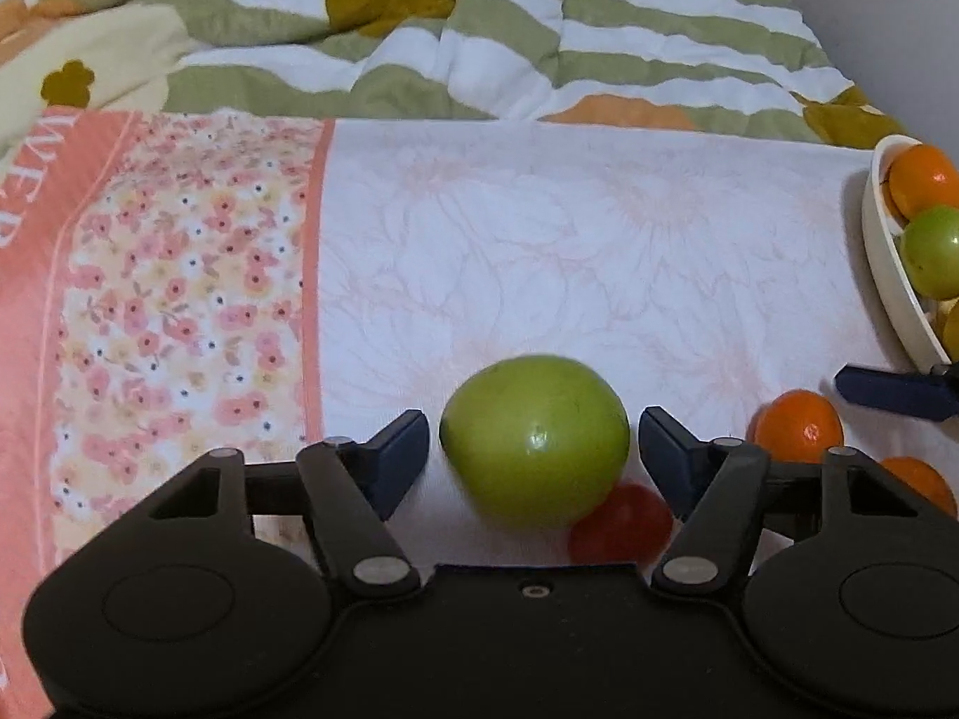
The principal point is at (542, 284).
Q1. how far is the green apple from the camera along each axis (x right, y down, z forward)? give three numbers in metres.
A1. (-0.001, 0.033, 0.121)

